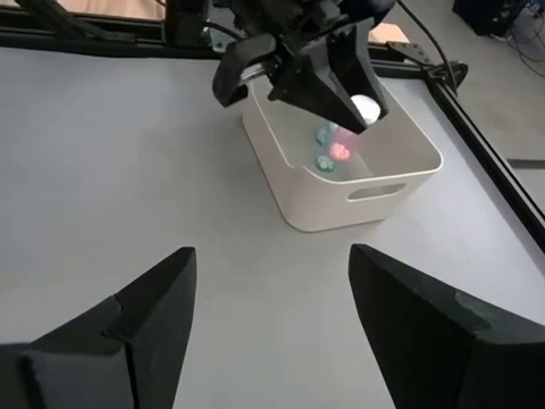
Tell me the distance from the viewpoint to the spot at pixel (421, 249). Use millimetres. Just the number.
373
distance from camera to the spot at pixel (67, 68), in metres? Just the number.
0.416
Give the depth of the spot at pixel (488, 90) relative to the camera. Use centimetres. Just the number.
236.4
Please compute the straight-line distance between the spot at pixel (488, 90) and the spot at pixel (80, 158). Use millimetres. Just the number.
2617
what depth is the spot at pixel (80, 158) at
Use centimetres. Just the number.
34.1
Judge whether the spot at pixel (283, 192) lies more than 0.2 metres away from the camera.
yes
